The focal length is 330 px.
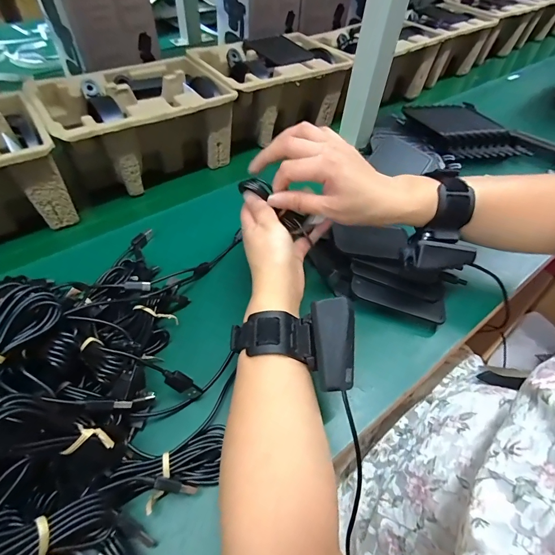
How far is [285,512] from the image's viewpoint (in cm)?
18.4

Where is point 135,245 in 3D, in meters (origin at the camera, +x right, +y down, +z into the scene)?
(-0.162, -0.037, 0.382)

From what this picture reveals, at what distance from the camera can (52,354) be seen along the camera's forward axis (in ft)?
0.768

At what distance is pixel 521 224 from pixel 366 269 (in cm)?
14.7

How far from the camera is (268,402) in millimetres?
232

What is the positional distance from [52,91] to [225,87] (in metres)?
0.216

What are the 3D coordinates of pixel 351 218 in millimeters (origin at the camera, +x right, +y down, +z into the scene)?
(68, -54, 307)

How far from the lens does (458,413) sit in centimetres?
32.4

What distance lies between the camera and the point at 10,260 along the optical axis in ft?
1.239

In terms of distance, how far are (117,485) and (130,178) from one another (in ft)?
1.159

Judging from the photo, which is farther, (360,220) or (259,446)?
(360,220)

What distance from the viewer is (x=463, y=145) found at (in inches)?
20.54

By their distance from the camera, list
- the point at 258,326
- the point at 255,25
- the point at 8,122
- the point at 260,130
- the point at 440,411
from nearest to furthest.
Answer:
the point at 258,326 < the point at 440,411 < the point at 8,122 < the point at 260,130 < the point at 255,25

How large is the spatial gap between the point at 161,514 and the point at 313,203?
0.277 m

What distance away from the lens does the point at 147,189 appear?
0.474 m

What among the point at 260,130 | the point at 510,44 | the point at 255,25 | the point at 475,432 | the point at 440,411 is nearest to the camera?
the point at 475,432

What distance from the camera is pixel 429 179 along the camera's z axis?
0.313 m

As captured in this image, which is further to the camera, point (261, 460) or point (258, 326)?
point (258, 326)

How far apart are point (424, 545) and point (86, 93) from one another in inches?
23.88

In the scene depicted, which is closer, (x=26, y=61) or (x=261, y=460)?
(x=261, y=460)

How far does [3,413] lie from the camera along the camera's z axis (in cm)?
17.3

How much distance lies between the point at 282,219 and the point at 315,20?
70.1cm

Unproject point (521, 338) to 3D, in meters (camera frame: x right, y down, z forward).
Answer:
(0.746, 0.186, 1.024)
